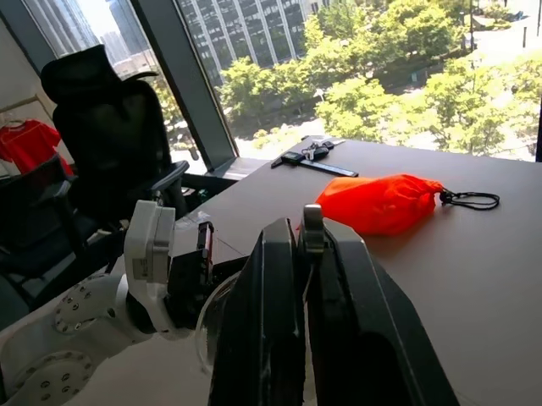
Depth of the spot at pixel (146, 309) from the viewer? Tell me briefly.
Answer:
I'd estimate 26 centimetres.
Which is further off, the spot at pixel (467, 255) or the spot at pixel (456, 212)? Tell me briefly.
Answer:
The spot at pixel (456, 212) is further.
Please report the distance between the lens and the spot at pixel (523, 203). Tell me briefly.
Answer:
It's 44 centimetres away.
Guess how far the spot at pixel (524, 197) is from the lens. Tell me briefly.
Answer:
About 45 centimetres from the camera.
Distance of the spot at pixel (113, 288) from the lens? Tell me briefly.
Answer:
Somewhere near 27 centimetres.
how far away is the spot at pixel (369, 216) from the camera in this shot
Tell me briefly.
Answer:
It's 46 centimetres away.
